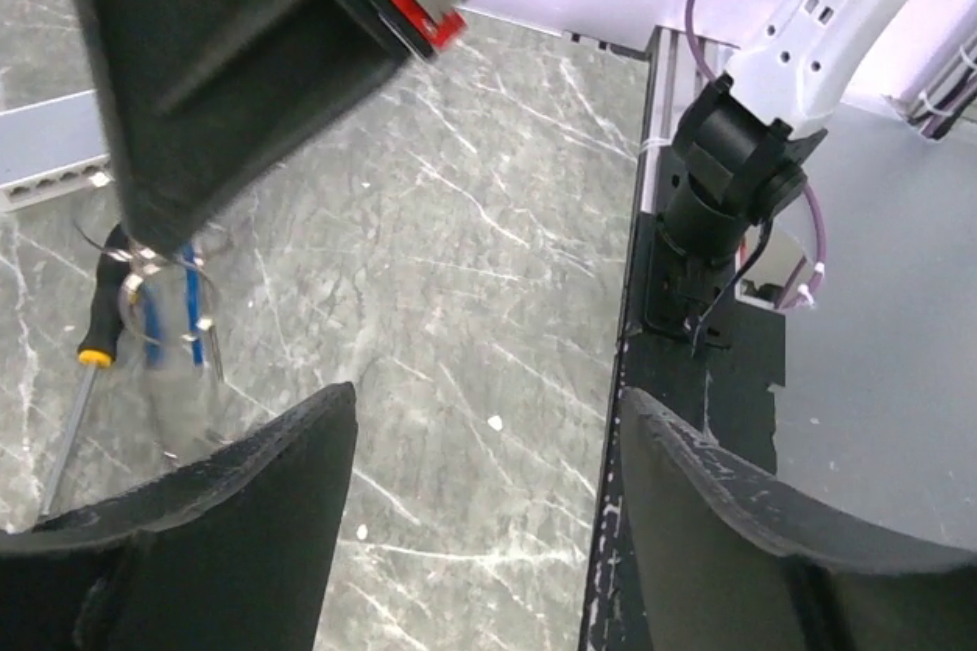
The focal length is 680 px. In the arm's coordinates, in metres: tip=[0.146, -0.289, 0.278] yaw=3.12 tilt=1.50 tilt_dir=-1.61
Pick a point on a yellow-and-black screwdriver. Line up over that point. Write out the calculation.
Yellow-and-black screwdriver: pixel (95, 352)
Spot straight below the gripper: (419, 627)
Error right in the image ≈ -0.204 m
Error up in the image ≈ 0.138 m
Image right, in the arm's axes = (cos(yaw), sin(yaw)) = (cos(3.12), sin(3.12)) = (-1.000, 0.022)
Image up, in the arm's axes = (-sin(yaw), cos(yaw)) = (-0.022, -1.000)
Move = error right × image right + error up × image up = -0.204 × (-1.000, 0.022) + 0.138 × (-0.022, -1.000) = (0.201, -0.142) m
Goal = tip + move = (0.146, -0.289) + (0.201, -0.142) = (0.347, -0.431) m
Distance to move = √(0.201² + (-0.142)²) = 0.246 m
Lined up to begin with (within 0.02 m)? 0.246 ≥ 0.02, so no
